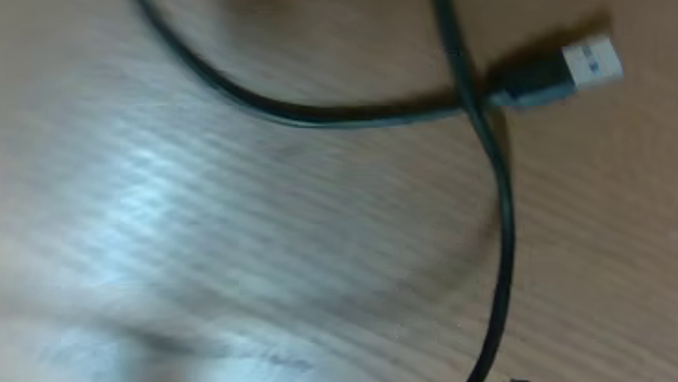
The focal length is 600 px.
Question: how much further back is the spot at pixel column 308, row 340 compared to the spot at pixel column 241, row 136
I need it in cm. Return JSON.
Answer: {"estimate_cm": 3.0}

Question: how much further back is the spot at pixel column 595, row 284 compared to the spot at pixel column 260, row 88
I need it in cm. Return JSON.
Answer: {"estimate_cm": 3.6}

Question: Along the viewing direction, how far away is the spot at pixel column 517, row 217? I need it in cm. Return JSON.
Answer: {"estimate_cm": 21.3}

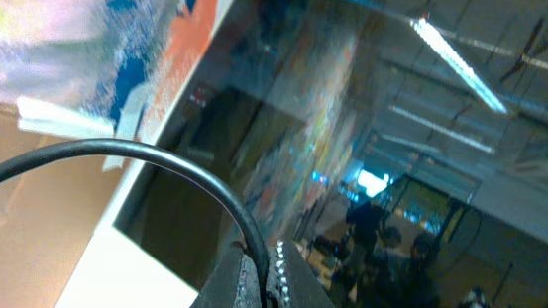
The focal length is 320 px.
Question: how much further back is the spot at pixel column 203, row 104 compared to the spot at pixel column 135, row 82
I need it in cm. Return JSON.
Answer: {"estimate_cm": 23.5}

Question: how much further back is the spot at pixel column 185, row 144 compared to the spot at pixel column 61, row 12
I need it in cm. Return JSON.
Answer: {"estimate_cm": 41.7}

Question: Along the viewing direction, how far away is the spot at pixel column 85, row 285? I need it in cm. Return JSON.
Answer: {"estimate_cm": 72.7}

